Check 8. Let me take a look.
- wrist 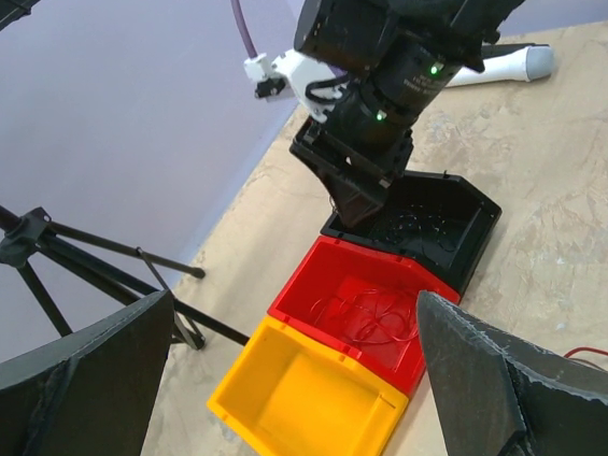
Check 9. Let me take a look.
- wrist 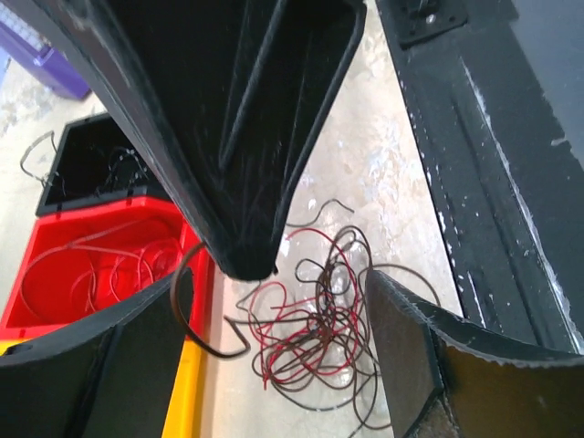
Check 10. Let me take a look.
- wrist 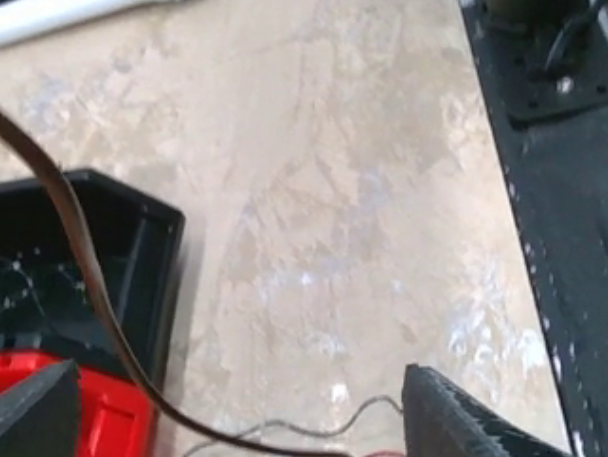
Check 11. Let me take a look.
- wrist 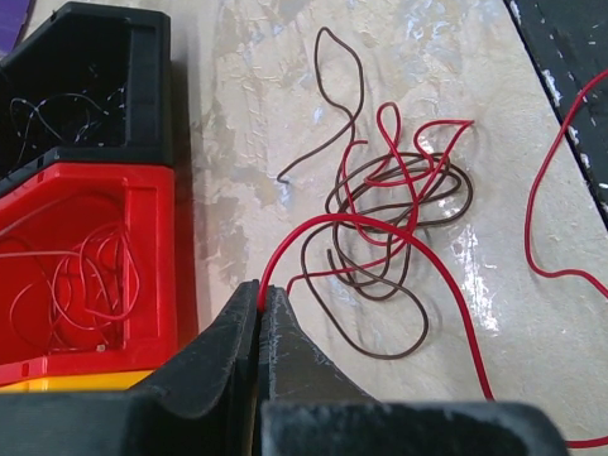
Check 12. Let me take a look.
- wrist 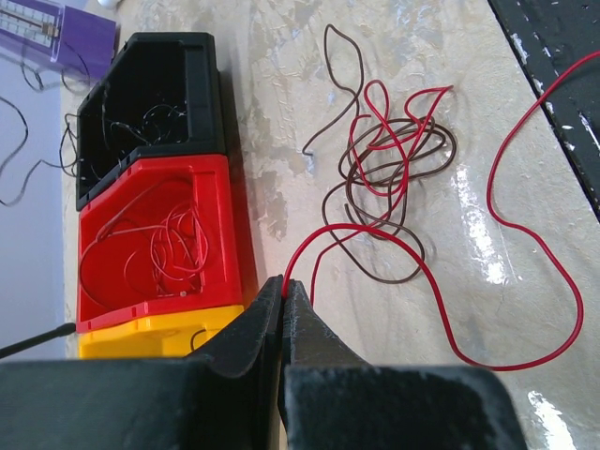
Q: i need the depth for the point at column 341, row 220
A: Roughly 24.7 cm.
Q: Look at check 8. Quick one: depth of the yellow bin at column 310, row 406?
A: Roughly 47.9 cm.
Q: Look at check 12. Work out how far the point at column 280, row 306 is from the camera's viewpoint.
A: Roughly 11.2 cm.
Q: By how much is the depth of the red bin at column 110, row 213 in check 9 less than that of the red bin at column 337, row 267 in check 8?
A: 22.5 cm.
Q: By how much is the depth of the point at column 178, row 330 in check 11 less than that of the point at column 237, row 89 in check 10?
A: 24.9 cm.
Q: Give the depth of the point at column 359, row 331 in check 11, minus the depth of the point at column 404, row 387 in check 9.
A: 14.0 cm.
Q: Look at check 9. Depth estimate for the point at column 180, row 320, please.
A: Roughly 13.2 cm.
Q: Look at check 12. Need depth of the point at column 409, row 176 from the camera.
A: Roughly 21.7 cm.
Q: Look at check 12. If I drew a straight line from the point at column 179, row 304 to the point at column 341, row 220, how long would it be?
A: Roughly 12.9 cm.
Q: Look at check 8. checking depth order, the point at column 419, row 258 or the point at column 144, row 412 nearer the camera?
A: The point at column 144, row 412.
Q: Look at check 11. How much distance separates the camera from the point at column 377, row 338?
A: Roughly 23.4 cm.
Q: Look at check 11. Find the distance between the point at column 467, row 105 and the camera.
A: Roughly 23.2 cm.
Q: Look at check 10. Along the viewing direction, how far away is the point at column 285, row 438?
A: Roughly 37.9 cm.
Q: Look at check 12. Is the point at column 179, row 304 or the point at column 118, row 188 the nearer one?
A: The point at column 179, row 304.
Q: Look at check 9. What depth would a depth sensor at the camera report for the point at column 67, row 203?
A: Roughly 34.9 cm.
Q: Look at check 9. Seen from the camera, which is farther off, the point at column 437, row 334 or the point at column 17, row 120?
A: The point at column 17, row 120.
